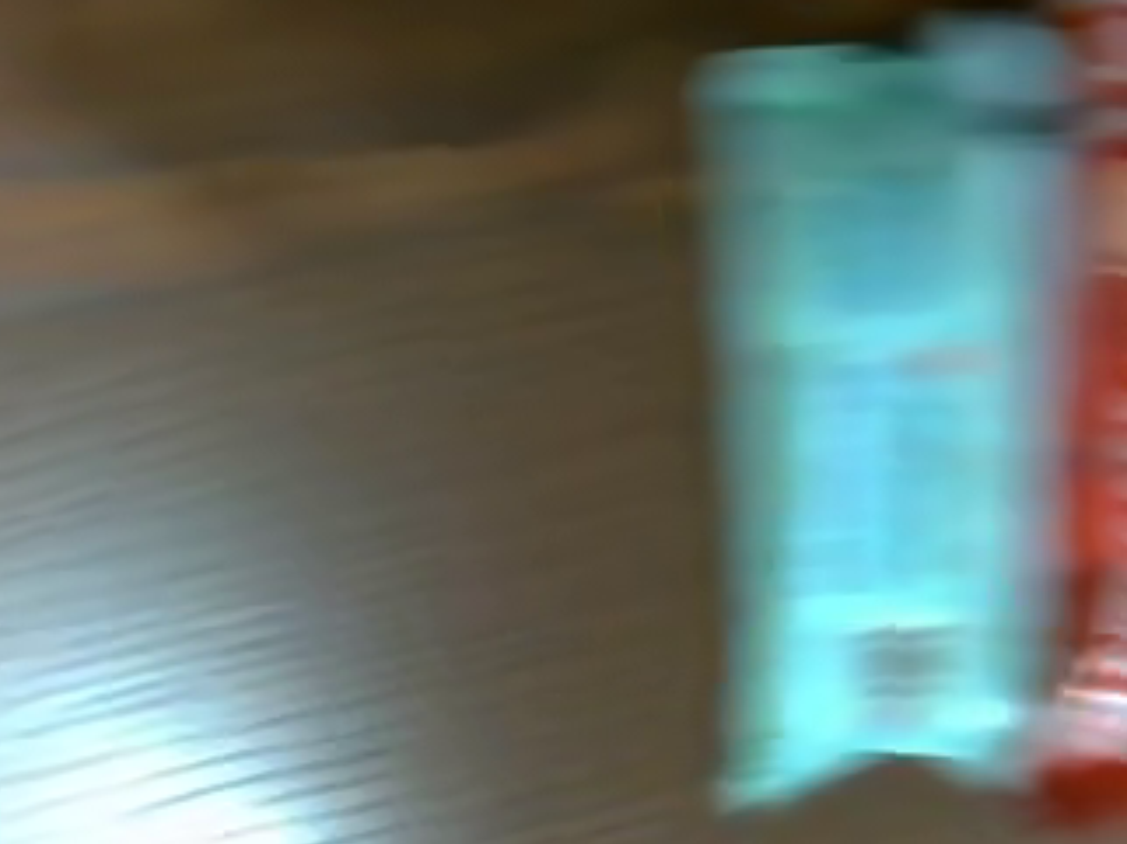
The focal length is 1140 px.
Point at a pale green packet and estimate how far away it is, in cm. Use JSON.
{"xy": [887, 180], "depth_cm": 17.0}
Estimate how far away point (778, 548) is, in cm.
19.4
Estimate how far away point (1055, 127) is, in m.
0.164
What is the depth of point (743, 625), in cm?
21.0
